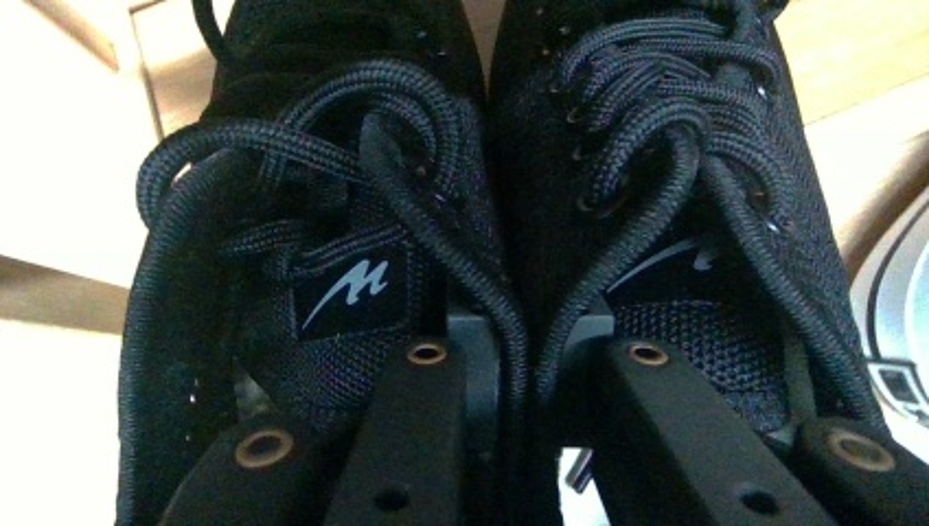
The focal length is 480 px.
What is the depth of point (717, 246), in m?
0.085
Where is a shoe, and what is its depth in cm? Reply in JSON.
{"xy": [320, 222], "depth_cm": 9.3}
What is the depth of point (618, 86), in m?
0.091
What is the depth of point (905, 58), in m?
0.194
